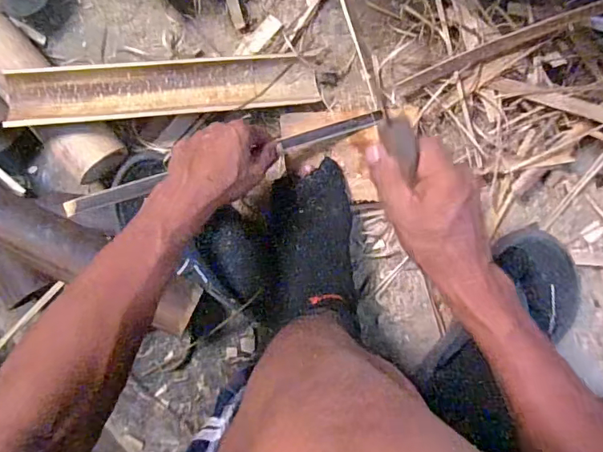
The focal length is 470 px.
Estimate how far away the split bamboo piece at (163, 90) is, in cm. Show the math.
Edge pixels: (7, 100), (315, 76)
Real span ≈ 38.2 cm
Span in the image = sqrt((315 - 7)^2 + (100 - 76)^2) = 309 px
Depth = focal length * real span / span in the image = 470 * 38.2 / 309 = 58.1 cm
